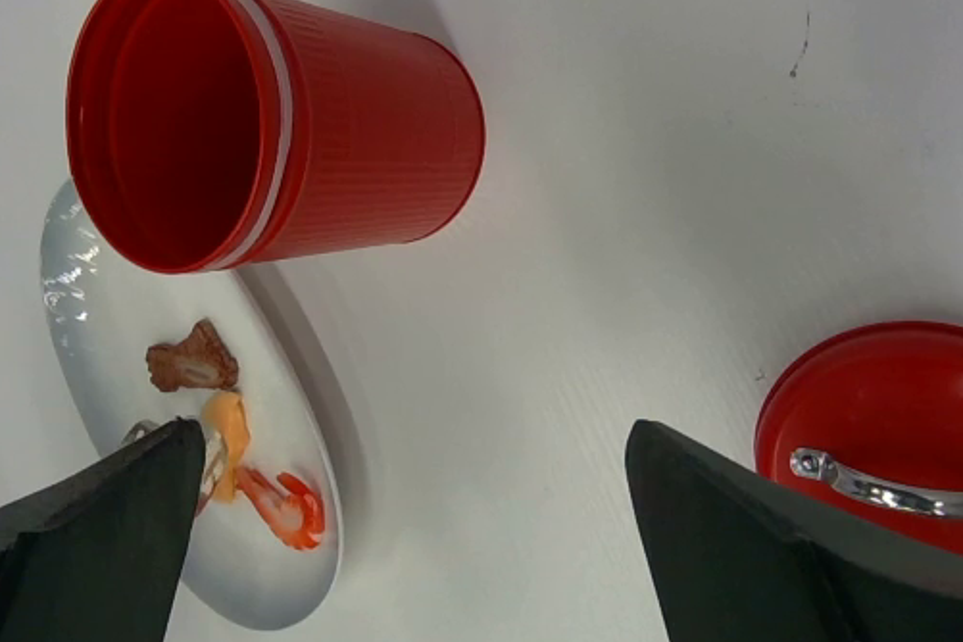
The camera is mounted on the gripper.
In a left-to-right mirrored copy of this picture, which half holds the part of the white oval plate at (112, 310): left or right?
Right.
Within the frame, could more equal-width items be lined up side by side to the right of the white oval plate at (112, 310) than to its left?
Yes.
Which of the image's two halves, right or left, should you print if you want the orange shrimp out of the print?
Right.
